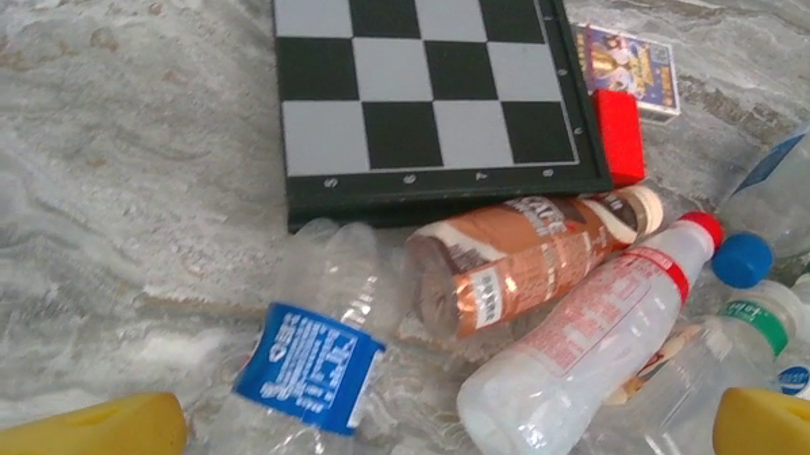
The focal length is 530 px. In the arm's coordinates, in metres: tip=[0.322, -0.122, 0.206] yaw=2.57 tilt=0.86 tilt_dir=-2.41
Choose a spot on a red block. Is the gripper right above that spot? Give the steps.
Red block: pixel (618, 135)
Going straight down, the gripper lands at: (349, 427)
Offset right in the picture ≈ 0.160 m
Offset up in the picture ≈ 0.172 m
Picture right, in the arm's axes = (cos(yaw), sin(yaw)) = (cos(2.57), sin(2.57)) = (-0.841, 0.541)
Picture up, in the arm's axes = (-sin(yaw), cos(yaw)) = (-0.541, -0.841)
Move = offset right · picture right + offset up · picture up = 0.160 · (-0.841, 0.541) + 0.172 · (-0.541, -0.841) = (-0.228, -0.058) m
Goal = tip + move = (0.322, -0.122) + (-0.228, -0.058) = (0.094, -0.180) m
Distance to move = √((-0.228)² + (-0.058)²) = 0.235 m
Lined up (within 0.02 m)? 0.235 ≥ 0.02, so no
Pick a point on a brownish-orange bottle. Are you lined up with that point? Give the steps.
Brownish-orange bottle: pixel (528, 262)
Going straight down, the gripper lands at: (349, 427)
Offset right in the picture ≈ 0.079 m
Offset up in the picture ≈ 0.073 m
Picture right, in the arm's axes = (cos(yaw), sin(yaw)) = (cos(2.57), sin(2.57)) = (-0.841, 0.541)
Picture up, in the arm's axes = (-sin(yaw), cos(yaw)) = (-0.541, -0.841)
Move = offset right · picture right + offset up · picture up = 0.079 · (-0.841, 0.541) + 0.073 · (-0.541, -0.841) = (-0.106, -0.019) m
Goal = tip + move = (0.322, -0.122) + (-0.106, -0.019) = (0.216, -0.141) m
Distance to move = √((-0.106)² + (-0.019)²) = 0.108 m
Lined up (within 0.02 m)? 0.108 ≥ 0.02, so no
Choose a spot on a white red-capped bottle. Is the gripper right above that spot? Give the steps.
White red-capped bottle: pixel (582, 357)
Going straight down, the gripper lands at: (349, 427)
Offset right in the picture ≈ 0.105 m
Offset up in the picture ≈ 0.031 m
Picture right, in the arm's axes = (cos(yaw), sin(yaw)) = (cos(2.57), sin(2.57)) = (-0.841, 0.541)
Picture up, in the arm's axes = (-sin(yaw), cos(yaw)) = (-0.541, -0.841)
Move = offset right · picture right + offset up · picture up = 0.105 · (-0.841, 0.541) + 0.031 · (-0.541, -0.841) = (-0.105, 0.031) m
Goal = tip + move = (0.322, -0.122) + (-0.105, 0.031) = (0.217, -0.091) m
Distance to move = √((-0.105)² + 0.031²) = 0.109 m
Lined up (within 0.02 m)? 0.109 ≥ 0.02, so no
